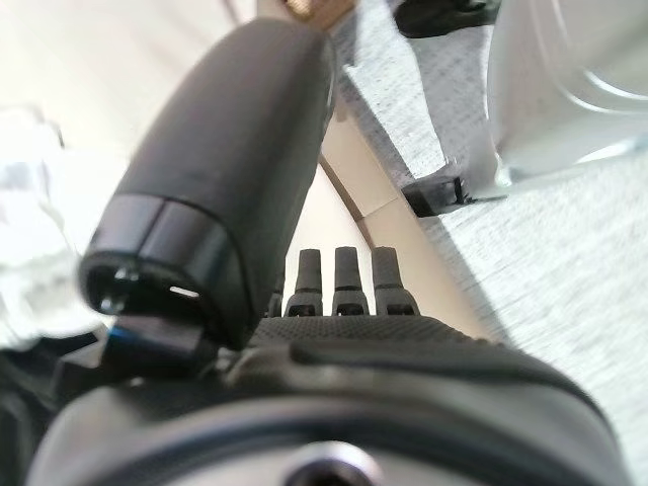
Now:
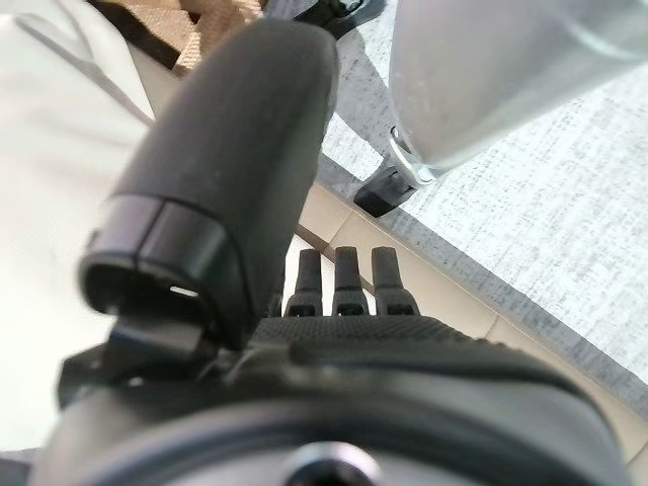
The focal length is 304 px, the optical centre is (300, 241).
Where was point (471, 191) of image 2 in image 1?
[513, 229]
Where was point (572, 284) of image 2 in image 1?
[567, 353]
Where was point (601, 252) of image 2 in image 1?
[609, 336]
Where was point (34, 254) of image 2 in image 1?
[118, 113]
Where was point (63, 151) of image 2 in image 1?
[170, 34]
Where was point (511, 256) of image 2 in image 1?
[520, 305]
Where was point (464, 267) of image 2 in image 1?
[474, 295]
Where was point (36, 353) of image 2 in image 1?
[90, 196]
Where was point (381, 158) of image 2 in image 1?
[443, 163]
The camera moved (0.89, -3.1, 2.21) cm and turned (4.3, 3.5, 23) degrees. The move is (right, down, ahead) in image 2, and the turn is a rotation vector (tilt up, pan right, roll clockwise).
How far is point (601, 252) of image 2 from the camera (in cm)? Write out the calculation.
Same point in image 1: (609, 336)
Lens distortion: small
With the camera's turn undone = (609, 336) rotated by (-4.3, -3.5, -23) degrees = (592, 235)
Disparity in y = 235 - 252 = -17 px
Pixels from centre = 235 - 241 = -6 px
Depth = (focal length * move down - pixels from centre * move ahead) / disparity = (304 * (-3.1) - (-6) * 2.21) / (-17) = (-942.4 - (-13.26)) / (-17) = -929.14 / (-17) = 54.7 cm
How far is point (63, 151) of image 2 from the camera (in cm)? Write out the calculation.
Same point in image 1: (170, 34)
Lens distortion: small
With the camera's turn undone = (170, 34) rotated by (-4.3, -3.5, -23) degrees = (87, 128)
Disparity in x = 87 - 63 = 24 px
Pixels from centre = 87 - 300 = -213 px
Depth = (focal length * move right - pixels from centre * move ahead) / disparity = (304 * 0.89 - (-213) * 2.21) / 24 = (270.56 - (-470.73)) / 24 = 741.29 / 24 = 30.9 cm
